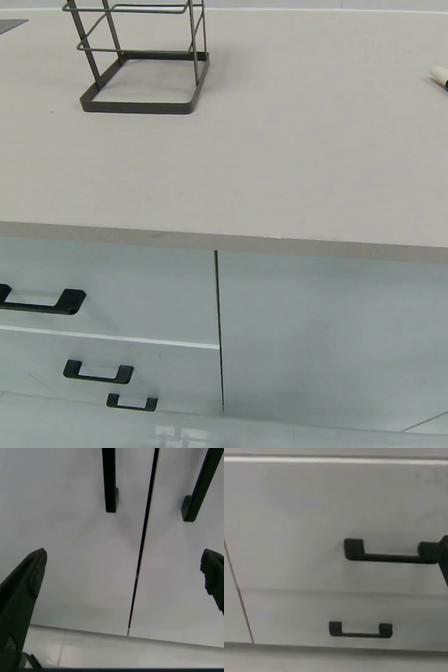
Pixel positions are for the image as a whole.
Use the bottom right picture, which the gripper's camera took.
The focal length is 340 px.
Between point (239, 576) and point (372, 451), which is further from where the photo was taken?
point (239, 576)

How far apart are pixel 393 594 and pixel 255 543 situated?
205mm

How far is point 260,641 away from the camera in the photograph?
1.988ft

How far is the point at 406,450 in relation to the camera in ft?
0.979

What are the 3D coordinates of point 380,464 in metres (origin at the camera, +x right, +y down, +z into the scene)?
(0.037, -0.084, 0.308)

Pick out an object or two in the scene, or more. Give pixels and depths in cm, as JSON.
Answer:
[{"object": "white drawer fronts", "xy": [404, 514], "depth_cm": 35.6}]

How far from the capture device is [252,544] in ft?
1.267

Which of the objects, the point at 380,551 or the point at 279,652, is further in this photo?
the point at 279,652

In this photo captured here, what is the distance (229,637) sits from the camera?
1.940 feet

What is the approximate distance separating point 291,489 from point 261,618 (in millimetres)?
273

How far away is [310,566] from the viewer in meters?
0.422

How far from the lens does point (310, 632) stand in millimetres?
573

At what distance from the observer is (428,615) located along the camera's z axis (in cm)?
52.7

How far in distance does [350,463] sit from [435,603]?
27.3cm

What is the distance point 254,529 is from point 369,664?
440 mm

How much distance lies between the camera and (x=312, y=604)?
0.497 meters

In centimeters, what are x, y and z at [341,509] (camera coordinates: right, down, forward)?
(0.4, -5.1, 34.9)

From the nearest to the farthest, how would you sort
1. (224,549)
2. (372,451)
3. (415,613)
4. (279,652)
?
1. (372,451)
2. (224,549)
3. (415,613)
4. (279,652)
